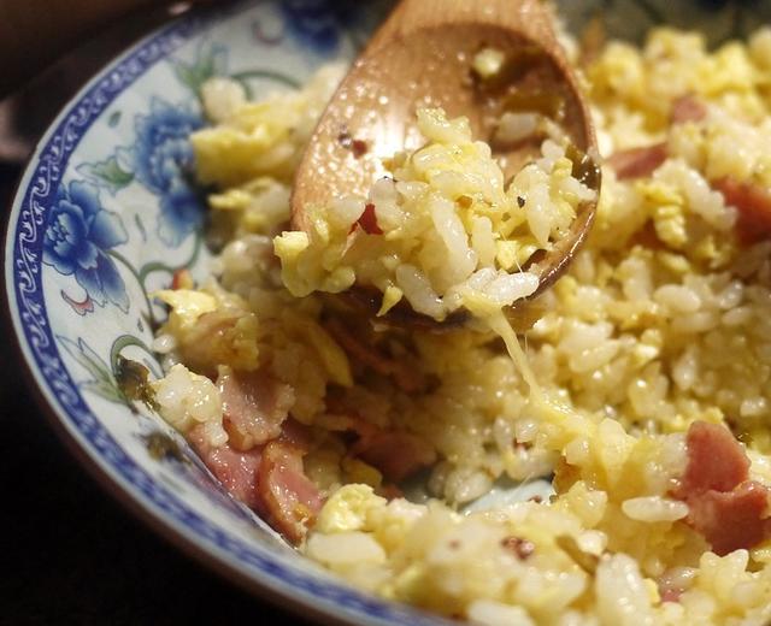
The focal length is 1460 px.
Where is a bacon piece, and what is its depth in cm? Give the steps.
Location: (381, 444)
Edge pixels: (322, 415), (425, 466)
Span in pixels = √((425 − 322)² + (466 − 415)²) = 115 px
Real span ≈ 1.8 cm
Distance = focal length × real span / span in pixels = 1460 × 1.8 / 115 = 22.9 cm
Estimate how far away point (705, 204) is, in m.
0.239
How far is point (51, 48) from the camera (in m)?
0.279
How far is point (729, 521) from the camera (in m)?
0.206
